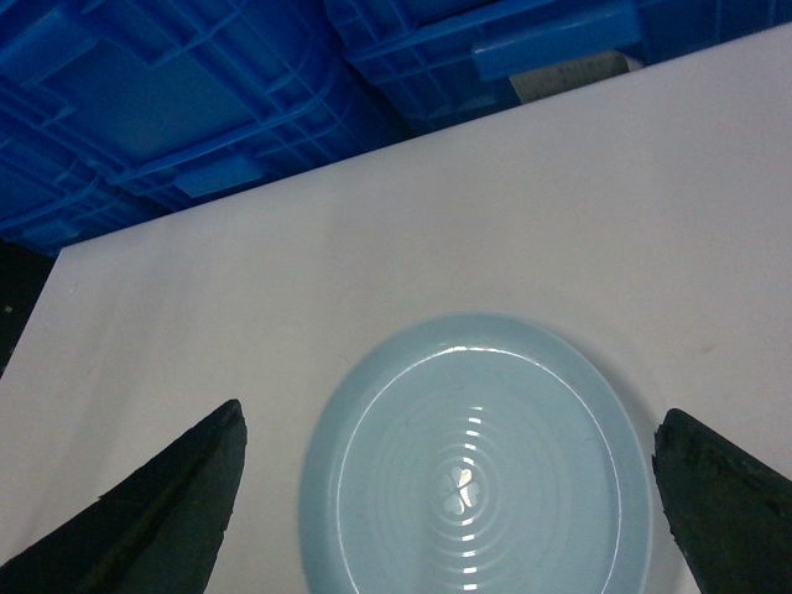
Using the camera on my hand, how far up or down is the blue tray at 477,464 from where I point? In millimeters, please. Roughly is fine. -> down 127 millimetres
Which way is the blue tray at 477,464 from the fingertips, left or right, and how far? In millimeters, please. Roughly is fine. -> right 27 millimetres
44 millimetres forward along the gripper axis — would that still leave it short of the blue tray at 477,464? Write 1 for yes and 0 for no. -> 1
